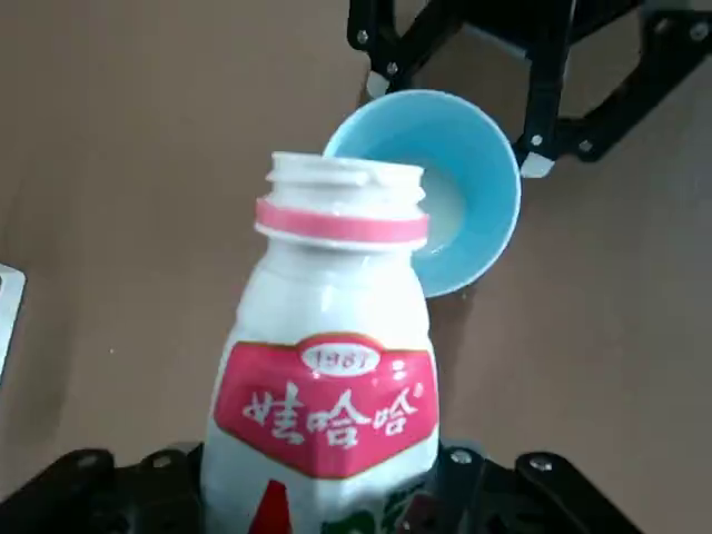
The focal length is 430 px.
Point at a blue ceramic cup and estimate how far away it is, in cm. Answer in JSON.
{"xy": [434, 130], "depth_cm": 19.2}
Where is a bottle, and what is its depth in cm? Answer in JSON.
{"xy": [323, 422], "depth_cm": 8.4}
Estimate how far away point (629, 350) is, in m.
0.240
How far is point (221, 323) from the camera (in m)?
0.258
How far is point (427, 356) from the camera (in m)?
0.097
